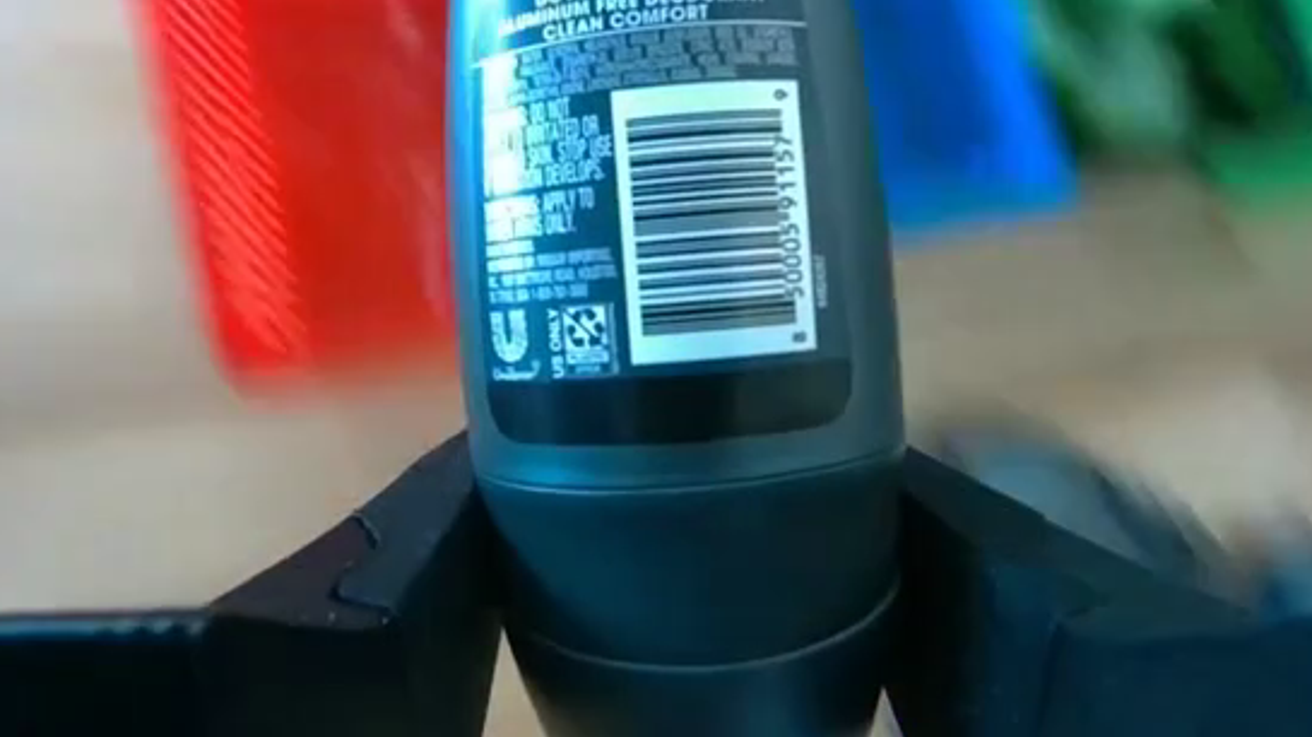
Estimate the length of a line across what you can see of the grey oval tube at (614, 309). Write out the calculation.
Physical size ≈ 4.2 cm
Endpoints: (461, 318), (891, 294)
Size in pixels = √((891 - 461)² + (318 - 294)²) = 431 px
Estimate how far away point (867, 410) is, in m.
0.072
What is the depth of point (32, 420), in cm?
22.1
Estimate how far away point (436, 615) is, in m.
0.066
